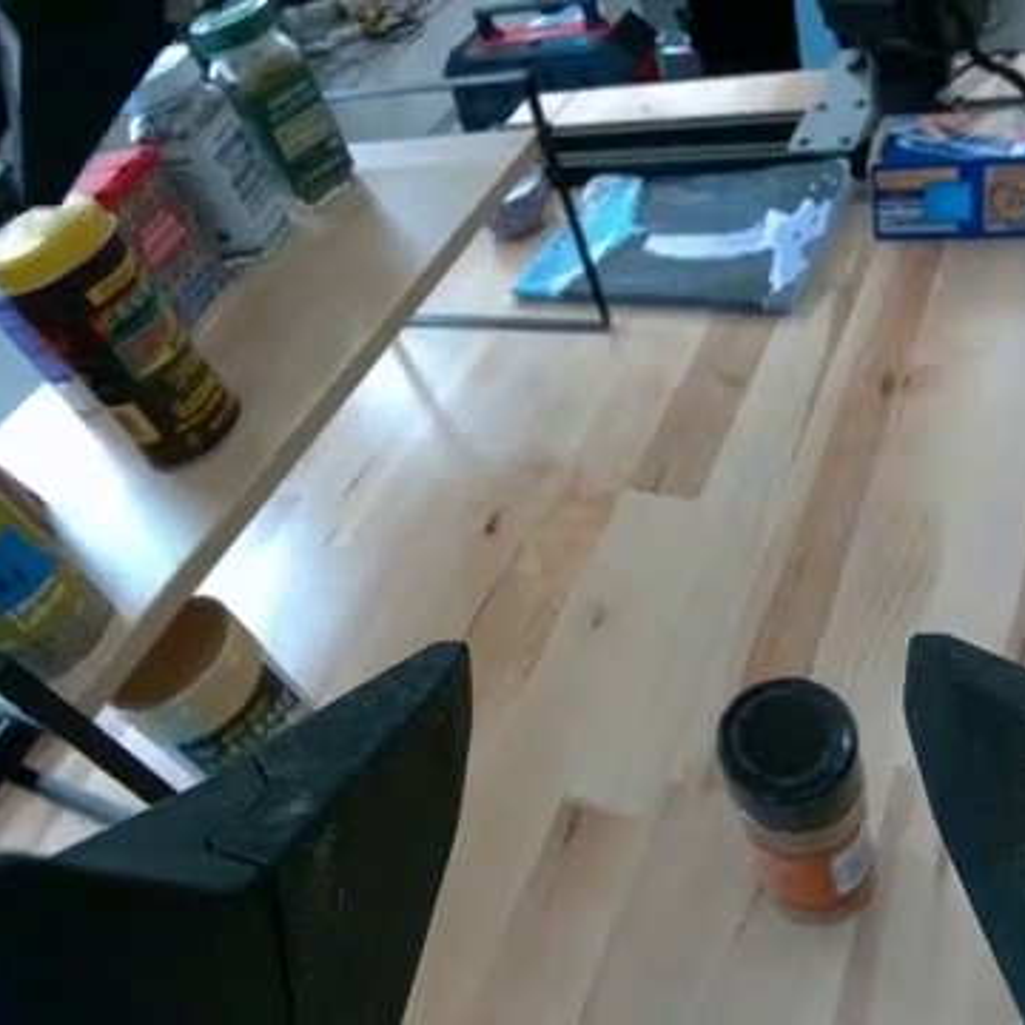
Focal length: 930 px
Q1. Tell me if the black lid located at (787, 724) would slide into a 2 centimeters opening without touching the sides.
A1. No.

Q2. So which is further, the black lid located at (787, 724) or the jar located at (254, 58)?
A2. The jar lies farther out.

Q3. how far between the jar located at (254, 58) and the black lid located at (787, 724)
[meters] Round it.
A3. Around 0.44 meters, point to point.

